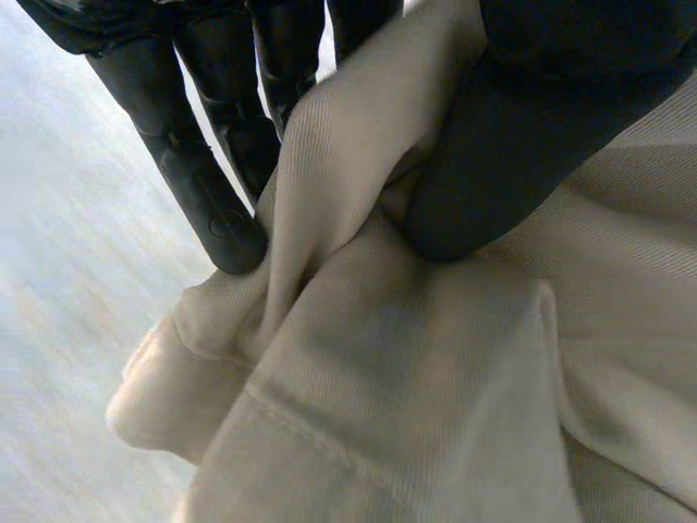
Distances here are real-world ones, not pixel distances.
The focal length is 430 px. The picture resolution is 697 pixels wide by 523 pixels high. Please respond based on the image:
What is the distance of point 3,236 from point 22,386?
157 millimetres

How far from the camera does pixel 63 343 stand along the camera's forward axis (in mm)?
440

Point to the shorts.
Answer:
(414, 372)

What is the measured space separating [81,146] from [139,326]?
8.57 inches

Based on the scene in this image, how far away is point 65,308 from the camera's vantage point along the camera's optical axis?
0.447 metres

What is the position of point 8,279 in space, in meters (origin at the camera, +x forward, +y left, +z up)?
(0.440, 0.354, -0.015)

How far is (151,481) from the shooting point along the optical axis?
434 millimetres

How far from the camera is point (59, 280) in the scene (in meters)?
0.452

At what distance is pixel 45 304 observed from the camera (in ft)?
1.455

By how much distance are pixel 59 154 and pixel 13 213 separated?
0.262 ft

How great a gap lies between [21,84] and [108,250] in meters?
0.215

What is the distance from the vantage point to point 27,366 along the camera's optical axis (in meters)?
0.428

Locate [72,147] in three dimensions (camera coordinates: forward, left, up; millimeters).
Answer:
(481, 314, 133)

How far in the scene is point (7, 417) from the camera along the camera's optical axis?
1.361 ft

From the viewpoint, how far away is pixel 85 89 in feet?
1.632
